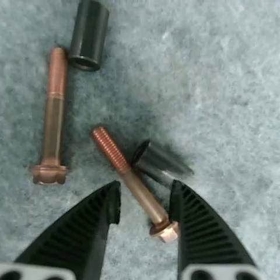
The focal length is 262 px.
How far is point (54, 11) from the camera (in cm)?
14.8
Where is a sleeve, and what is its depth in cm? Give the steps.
Pixel: (89, 36)
Endpoints: (72, 32), (104, 38)
Apparent span = √((104 - 72)² + (38 - 32)²) = 33 px
Actual span ≈ 1.7 cm
Distance from the camera = focal length × actual span / apparent span = 262 × 1.7 / 33 = 13.5 cm
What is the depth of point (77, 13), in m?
0.14
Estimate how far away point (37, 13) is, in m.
0.14
